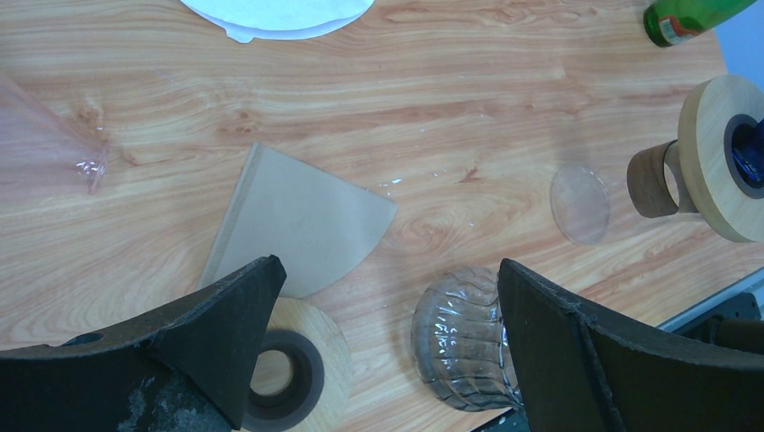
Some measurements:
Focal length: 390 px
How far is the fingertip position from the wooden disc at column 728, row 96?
28.3 cm
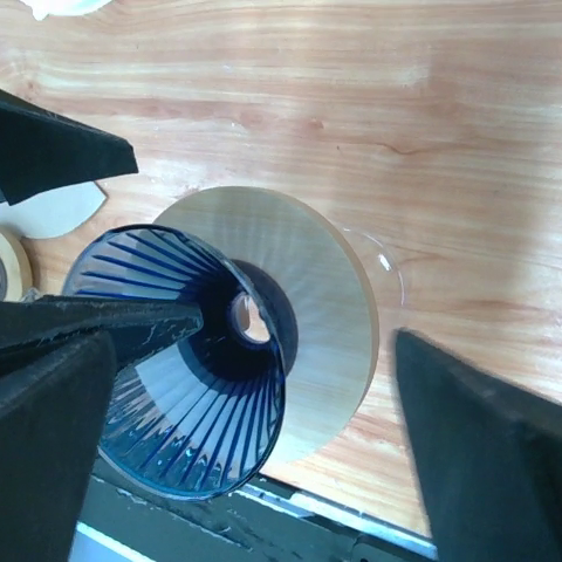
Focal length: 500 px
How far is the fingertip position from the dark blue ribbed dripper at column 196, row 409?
6.9 cm
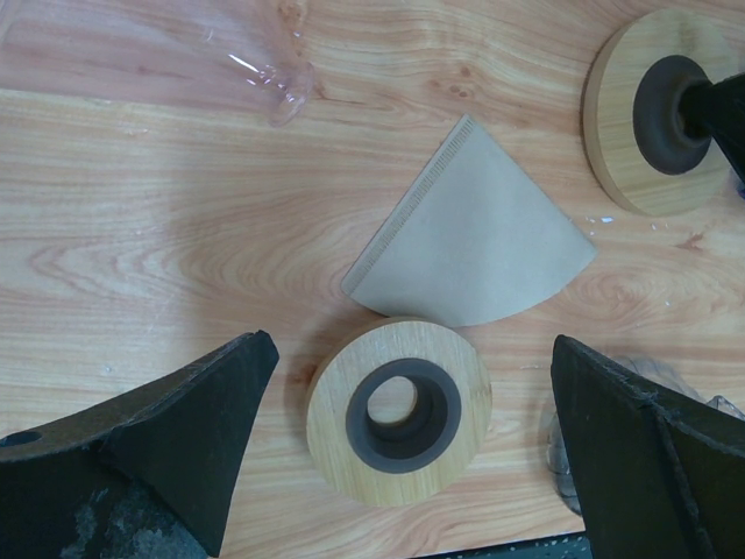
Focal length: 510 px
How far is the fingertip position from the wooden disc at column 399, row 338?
10.0 cm
